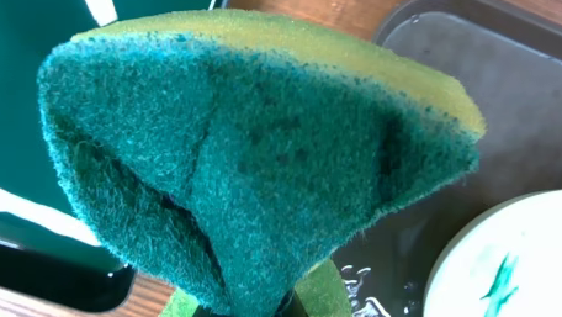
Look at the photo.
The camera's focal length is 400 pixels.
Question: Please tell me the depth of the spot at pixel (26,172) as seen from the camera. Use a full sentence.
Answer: The spot at pixel (26,172) appears at a camera distance of 25.9 centimetres.

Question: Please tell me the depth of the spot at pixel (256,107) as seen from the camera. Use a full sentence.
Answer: The spot at pixel (256,107) appears at a camera distance of 6.7 centimetres.

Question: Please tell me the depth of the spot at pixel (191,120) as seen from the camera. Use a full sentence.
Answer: The spot at pixel (191,120) appears at a camera distance of 6.8 centimetres.

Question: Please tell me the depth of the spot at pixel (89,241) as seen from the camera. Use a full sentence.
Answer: The spot at pixel (89,241) appears at a camera distance of 27.9 centimetres.

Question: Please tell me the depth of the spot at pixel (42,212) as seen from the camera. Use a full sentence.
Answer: The spot at pixel (42,212) appears at a camera distance of 26.9 centimetres.

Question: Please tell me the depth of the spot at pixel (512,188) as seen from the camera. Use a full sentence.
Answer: The spot at pixel (512,188) appears at a camera distance of 29.9 centimetres.

